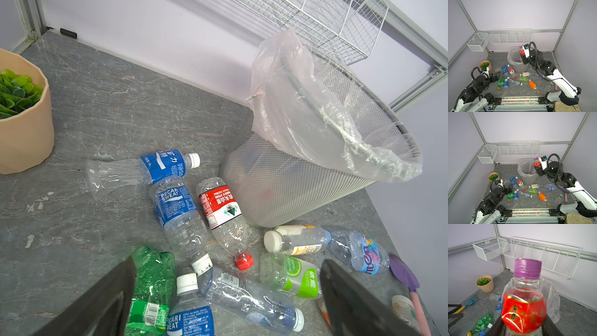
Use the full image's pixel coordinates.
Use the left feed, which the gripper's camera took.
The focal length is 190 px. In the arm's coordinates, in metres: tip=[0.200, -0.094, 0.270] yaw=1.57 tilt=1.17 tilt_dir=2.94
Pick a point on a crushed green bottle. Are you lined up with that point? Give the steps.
Crushed green bottle: at (151, 279)
Spot straight below the gripper: (146, 306)
Error right in the image: about -0.001 m
Error up in the image: about 0.029 m
Image right, in the arm's axes = (cos(yaw), sin(yaw)) = (cos(1.57), sin(1.57)) = (0.001, 1.000)
Image up, in the arm's axes = (-sin(yaw), cos(yaw)) = (-1.000, 0.001)
Move = error right * image right + error up * image up = -0.001 * (0.001, 1.000) + 0.029 * (-1.000, 0.001) = (-0.029, -0.001) m
Target = tip + move = (0.200, -0.094) + (-0.029, -0.001) = (0.171, -0.095) m
Length of the move = sqrt((-0.029)^2 + (-0.001)^2) = 0.029 m
Lined up (within 0.02 m)? 0.029 >= 0.02, so no
